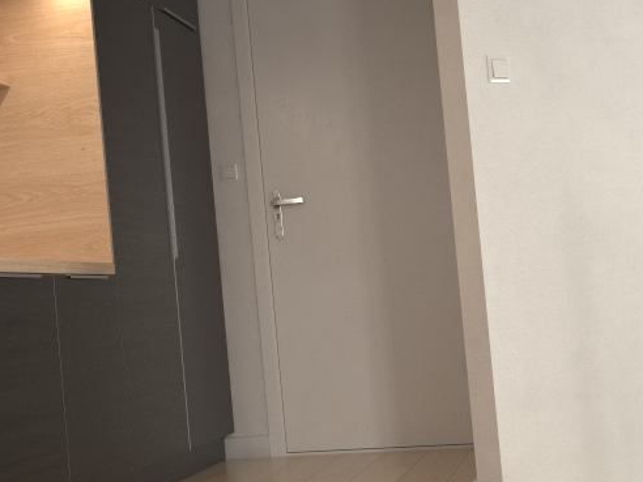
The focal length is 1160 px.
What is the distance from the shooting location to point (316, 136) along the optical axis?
5.08 m

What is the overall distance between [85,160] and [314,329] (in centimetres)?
148

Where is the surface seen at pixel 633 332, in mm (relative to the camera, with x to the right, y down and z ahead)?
(934, 278, 3599)

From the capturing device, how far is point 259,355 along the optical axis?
5.10 meters

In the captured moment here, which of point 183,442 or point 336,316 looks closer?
point 183,442

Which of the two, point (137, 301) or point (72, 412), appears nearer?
point (72, 412)

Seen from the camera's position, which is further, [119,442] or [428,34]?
[428,34]

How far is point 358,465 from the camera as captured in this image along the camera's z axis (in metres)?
4.57

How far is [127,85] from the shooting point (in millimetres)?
4273

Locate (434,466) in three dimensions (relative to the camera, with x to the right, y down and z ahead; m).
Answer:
(0.42, 0.85, 4.39)

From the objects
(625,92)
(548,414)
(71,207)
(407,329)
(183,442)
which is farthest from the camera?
(407,329)

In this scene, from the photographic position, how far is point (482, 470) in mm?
3350

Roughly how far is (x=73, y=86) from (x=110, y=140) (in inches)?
8.8

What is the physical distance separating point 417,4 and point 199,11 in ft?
3.20

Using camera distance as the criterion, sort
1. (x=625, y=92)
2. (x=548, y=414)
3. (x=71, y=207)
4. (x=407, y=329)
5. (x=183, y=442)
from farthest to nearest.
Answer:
1. (x=407, y=329)
2. (x=183, y=442)
3. (x=71, y=207)
4. (x=625, y=92)
5. (x=548, y=414)

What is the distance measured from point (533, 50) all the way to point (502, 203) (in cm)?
48

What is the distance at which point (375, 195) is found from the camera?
16.5ft

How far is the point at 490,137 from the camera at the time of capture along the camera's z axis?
11.1 feet

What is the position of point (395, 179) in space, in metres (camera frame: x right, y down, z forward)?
(0.31, -0.26, 5.00)

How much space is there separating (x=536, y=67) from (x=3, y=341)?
1.73 metres

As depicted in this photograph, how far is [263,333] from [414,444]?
0.81 meters

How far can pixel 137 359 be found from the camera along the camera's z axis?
4090 millimetres

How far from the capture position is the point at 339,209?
5.05 metres
